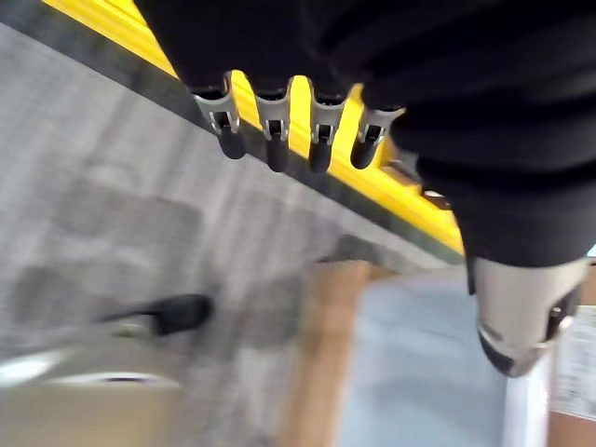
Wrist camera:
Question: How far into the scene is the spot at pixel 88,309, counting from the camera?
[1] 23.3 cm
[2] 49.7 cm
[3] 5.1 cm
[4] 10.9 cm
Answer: 2

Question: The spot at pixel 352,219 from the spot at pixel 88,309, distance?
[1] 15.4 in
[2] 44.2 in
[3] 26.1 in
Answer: 3

